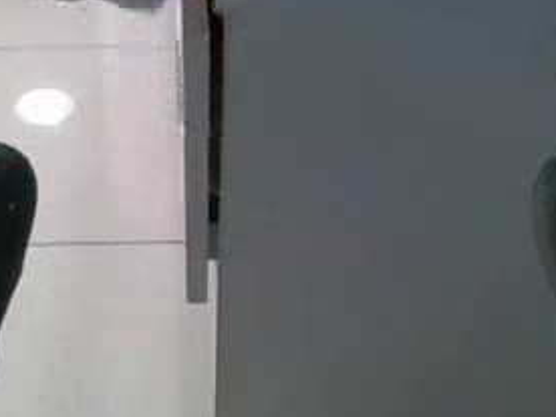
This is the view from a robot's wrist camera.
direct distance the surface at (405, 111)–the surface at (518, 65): 7.8 cm.
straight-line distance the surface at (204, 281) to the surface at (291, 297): 7.1 cm.
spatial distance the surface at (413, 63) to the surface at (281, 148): 10.8 cm.
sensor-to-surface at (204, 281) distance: 67.1 cm.
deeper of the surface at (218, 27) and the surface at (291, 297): The surface at (291, 297).
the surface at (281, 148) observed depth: 56.5 cm.
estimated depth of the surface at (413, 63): 52.1 cm.
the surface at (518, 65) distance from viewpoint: 53.0 cm.
